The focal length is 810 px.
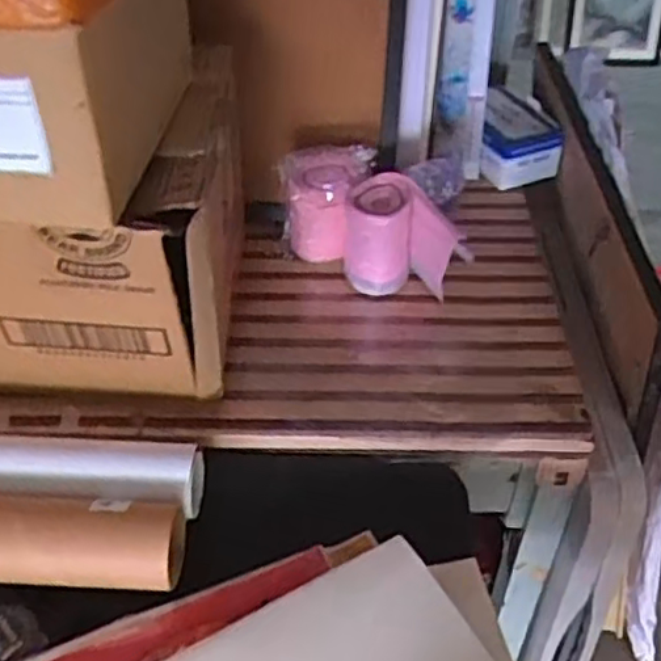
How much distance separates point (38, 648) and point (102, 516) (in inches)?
4.54

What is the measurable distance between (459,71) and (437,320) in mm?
419

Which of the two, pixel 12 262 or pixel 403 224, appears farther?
pixel 403 224

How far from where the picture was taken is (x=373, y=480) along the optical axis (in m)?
0.87

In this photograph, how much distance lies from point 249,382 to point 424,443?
206 mm

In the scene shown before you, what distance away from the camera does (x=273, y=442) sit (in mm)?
853

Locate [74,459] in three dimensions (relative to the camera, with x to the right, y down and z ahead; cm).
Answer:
(-23.8, 12.0, 75.9)

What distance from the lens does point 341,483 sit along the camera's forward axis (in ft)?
2.89

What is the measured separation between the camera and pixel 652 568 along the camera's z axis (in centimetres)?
120.1

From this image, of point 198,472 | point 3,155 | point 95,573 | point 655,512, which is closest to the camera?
point 3,155

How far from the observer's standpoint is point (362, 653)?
2.229ft

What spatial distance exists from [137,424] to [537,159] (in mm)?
709

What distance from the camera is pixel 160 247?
679 millimetres

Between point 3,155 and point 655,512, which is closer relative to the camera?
point 3,155

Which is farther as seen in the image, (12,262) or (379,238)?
(379,238)

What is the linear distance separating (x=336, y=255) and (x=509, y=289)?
8.80 inches

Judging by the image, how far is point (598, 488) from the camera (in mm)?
879

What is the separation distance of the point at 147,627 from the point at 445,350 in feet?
1.47

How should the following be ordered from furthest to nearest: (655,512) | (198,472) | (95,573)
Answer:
(655,512) → (198,472) → (95,573)

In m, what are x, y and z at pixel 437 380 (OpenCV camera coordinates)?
(0.119, 0.056, 0.909)

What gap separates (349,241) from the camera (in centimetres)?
97.1

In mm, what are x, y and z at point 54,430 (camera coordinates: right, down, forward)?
(-286, 104, 846)

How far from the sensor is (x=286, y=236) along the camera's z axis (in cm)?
104.7
